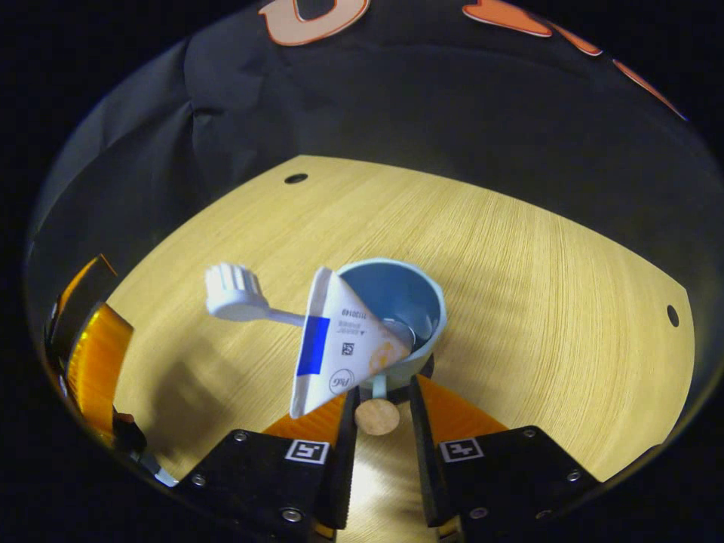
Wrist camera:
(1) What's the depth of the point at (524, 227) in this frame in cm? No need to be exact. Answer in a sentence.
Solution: In camera coordinates, the point at (524, 227) has a depth of 32 cm.
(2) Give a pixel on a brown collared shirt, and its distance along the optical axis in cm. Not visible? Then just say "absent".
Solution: absent
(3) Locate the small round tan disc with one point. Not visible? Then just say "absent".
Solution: (378, 418)
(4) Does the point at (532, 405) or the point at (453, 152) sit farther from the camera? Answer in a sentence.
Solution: Of the point at (532, 405) and the point at (453, 152), the one farther from the camera is the point at (453, 152).
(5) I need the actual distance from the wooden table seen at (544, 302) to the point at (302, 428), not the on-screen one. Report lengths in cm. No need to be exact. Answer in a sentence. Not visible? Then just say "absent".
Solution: The direct distance between the wooden table seen at (544, 302) and the point at (302, 428) works out to 28 cm.
